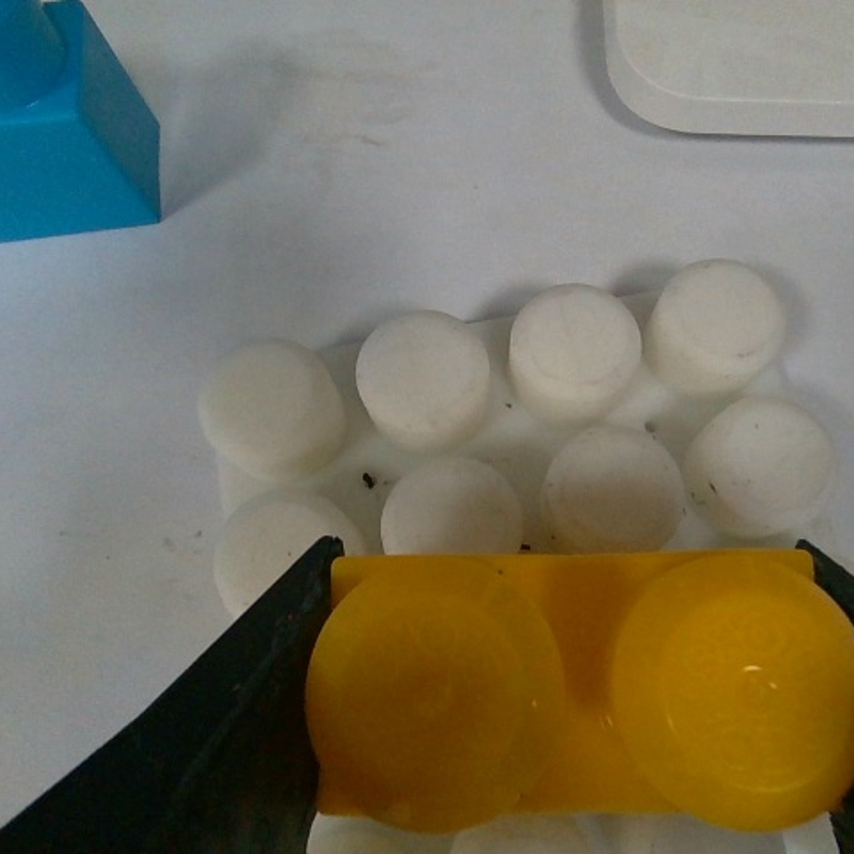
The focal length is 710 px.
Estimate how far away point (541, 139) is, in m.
0.183
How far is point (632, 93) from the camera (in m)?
0.172
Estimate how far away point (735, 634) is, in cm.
7.0
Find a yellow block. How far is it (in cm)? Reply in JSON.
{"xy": [698, 684], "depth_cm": 6.9}
